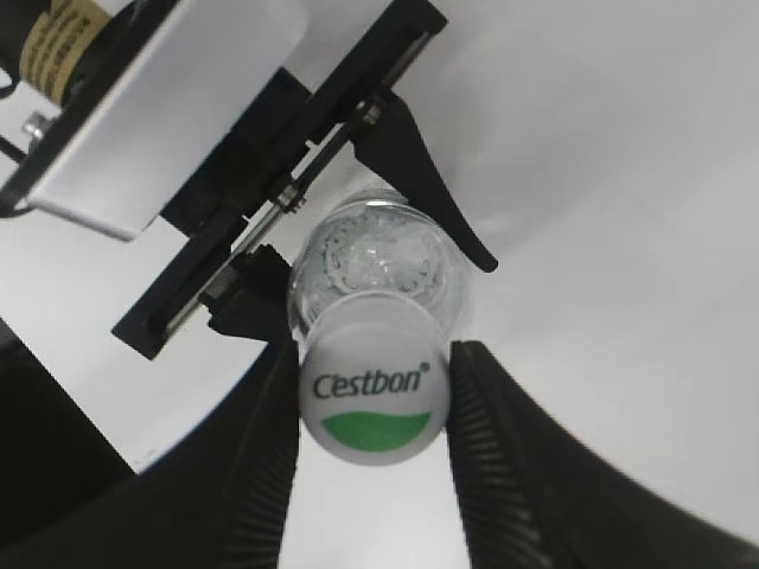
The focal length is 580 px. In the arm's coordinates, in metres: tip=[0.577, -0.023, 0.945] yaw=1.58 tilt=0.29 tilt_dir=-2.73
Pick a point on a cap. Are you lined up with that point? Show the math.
Cap: pixel (374, 395)
Where the gripper would land: (376, 384)
Error right in the picture ~ 0.000 m
Error up in the picture ~ 0.001 m
Picture right, in the arm's axes = (cos(yaw), sin(yaw)) = (cos(1.58), sin(1.58)) = (-0.009, 1.000)
Picture up, in the arm's axes = (-sin(yaw), cos(yaw)) = (-1.000, -0.009)
Move = error right * picture right + error up * picture up = 0.000 * (-0.009, 1.000) + 0.001 * (-1.000, -0.009) = (-0.001, 0.000) m
Target = tip + move = (0.577, -0.023) + (-0.001, 0.000) = (0.576, -0.023) m
Length of the move = sqrt((-0.001)**2 + 0.000**2) = 0.001 m
Lined up (within 0.02 m)? 0.001 < 0.02, so yes
